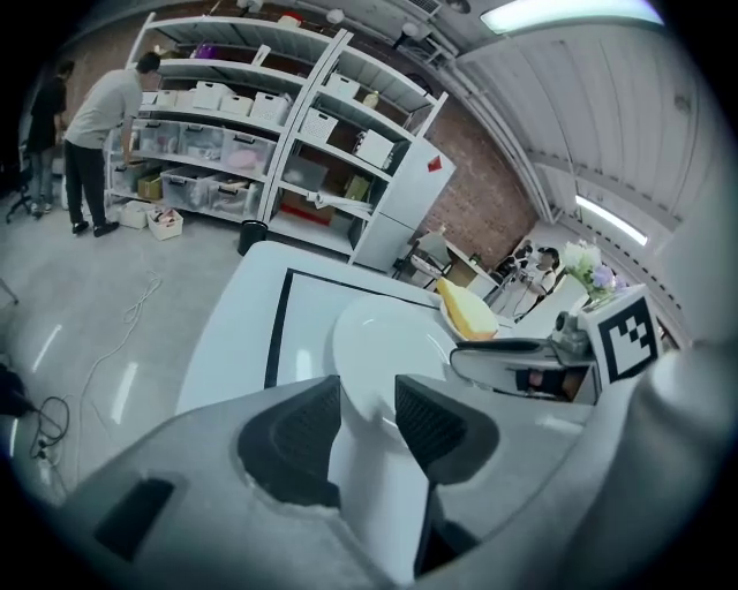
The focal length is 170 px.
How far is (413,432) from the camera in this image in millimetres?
77

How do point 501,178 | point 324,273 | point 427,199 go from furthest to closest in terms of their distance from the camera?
1. point 501,178
2. point 427,199
3. point 324,273

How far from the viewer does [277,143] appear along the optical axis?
103.5 cm

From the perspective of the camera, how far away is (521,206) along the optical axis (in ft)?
8.950

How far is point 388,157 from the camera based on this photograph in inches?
56.38

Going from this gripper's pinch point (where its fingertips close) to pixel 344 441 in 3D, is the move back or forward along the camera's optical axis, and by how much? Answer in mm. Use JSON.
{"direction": "back", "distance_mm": 27}

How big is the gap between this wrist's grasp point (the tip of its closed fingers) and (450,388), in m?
0.047

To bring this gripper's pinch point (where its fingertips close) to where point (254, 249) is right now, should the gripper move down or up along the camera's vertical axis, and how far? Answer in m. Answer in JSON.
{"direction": "up", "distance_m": 0.099}

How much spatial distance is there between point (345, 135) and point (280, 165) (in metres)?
0.915

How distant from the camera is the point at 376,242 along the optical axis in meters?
1.882

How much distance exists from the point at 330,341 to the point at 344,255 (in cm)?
194.7

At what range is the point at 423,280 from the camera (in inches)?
97.20

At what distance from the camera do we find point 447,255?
1952 millimetres

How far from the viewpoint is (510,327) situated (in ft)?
1.453

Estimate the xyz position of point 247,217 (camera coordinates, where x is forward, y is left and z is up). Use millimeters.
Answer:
(1336, 1101, 665)

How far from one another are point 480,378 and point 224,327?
0.216m

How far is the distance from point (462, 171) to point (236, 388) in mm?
3075

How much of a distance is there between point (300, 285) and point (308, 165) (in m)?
1.531

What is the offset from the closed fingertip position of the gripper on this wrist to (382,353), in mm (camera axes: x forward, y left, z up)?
(43, -5, -4)

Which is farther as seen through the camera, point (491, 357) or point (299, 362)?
point (491, 357)

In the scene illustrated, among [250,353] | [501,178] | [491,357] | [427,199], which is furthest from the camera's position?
[501,178]

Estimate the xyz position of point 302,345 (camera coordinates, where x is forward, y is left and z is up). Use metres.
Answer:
(0.121, 0.049, -0.041)

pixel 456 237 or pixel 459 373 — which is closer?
pixel 459 373

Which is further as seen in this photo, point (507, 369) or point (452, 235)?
point (452, 235)

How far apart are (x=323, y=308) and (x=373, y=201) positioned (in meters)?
1.885

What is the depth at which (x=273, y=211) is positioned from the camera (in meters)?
1.500

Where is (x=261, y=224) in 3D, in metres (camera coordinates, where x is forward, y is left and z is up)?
(1.278, 0.897, 0.554)
